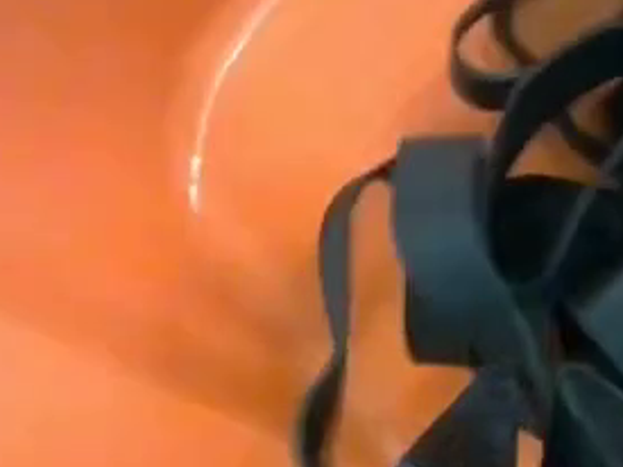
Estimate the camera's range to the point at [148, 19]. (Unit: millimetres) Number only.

200

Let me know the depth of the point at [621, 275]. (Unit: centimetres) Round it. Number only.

13

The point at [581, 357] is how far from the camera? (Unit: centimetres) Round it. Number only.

13

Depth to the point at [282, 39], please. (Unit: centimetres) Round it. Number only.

21

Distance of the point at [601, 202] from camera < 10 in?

yes

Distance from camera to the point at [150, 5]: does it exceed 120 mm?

yes

